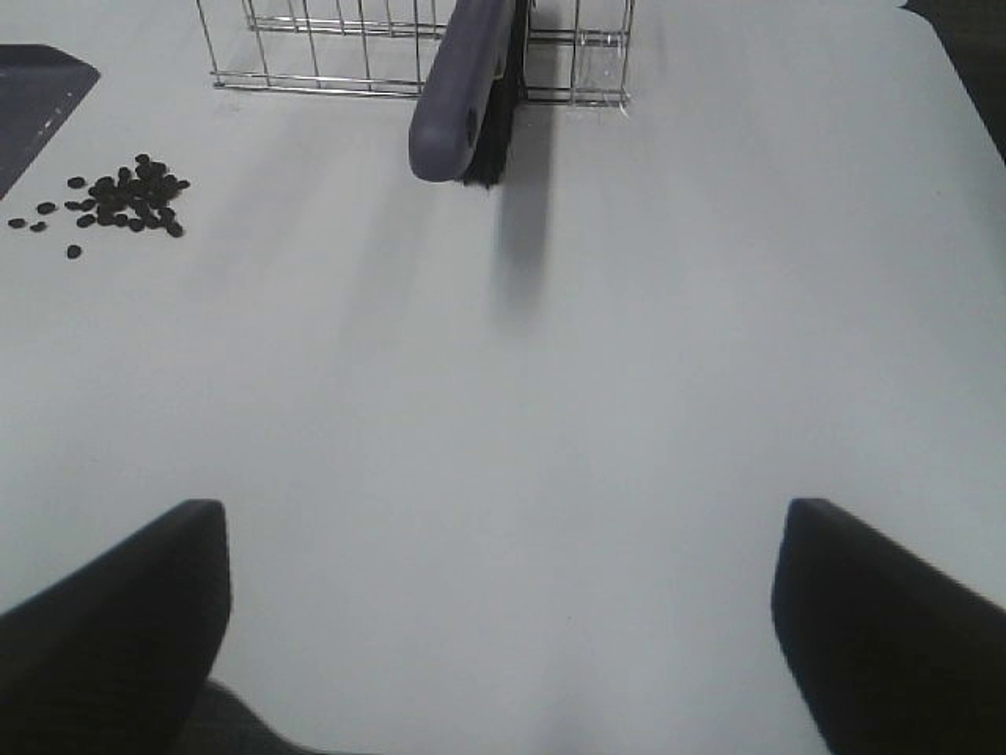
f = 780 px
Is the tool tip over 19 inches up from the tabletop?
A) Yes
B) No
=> B
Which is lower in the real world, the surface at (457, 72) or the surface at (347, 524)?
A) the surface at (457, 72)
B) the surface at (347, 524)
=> B
